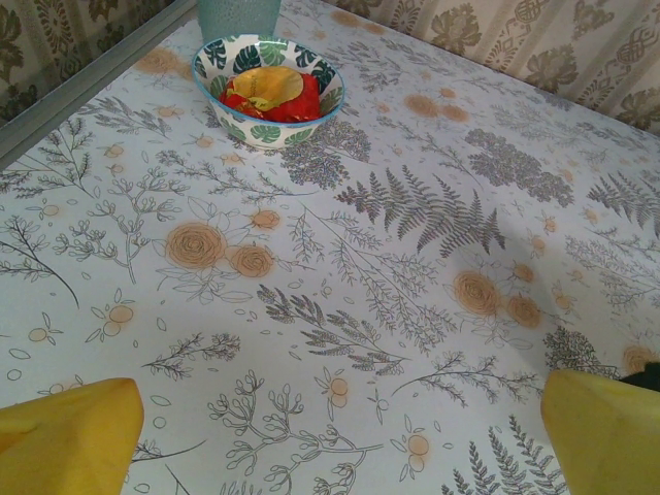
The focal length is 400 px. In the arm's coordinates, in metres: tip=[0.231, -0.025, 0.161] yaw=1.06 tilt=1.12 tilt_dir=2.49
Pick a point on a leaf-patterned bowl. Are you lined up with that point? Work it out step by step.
Leaf-patterned bowl: pixel (270, 134)
Spot straight below the gripper: (264, 480)
Gap right in the picture ≈ -0.022 m
Gap up in the picture ≈ 0.224 m
Picture right, in the arm's axes = (cos(yaw), sin(yaw)) = (cos(1.06), sin(1.06)) = (0.489, 0.872)
Picture up, in the arm's axes = (-sin(yaw), cos(yaw)) = (-0.872, 0.489)
Move = gap right · picture right + gap up · picture up = -0.022 · (0.489, 0.872) + 0.224 · (-0.872, 0.489) = (-0.206, 0.090) m
Goal = tip + move = (0.231, -0.025) + (-0.206, 0.090) = (0.025, 0.065) m
Length of the move = √((-0.206)² + 0.090²) = 0.225 m
Lined up (within 0.02 m)? 0.225 ≥ 0.02, so no
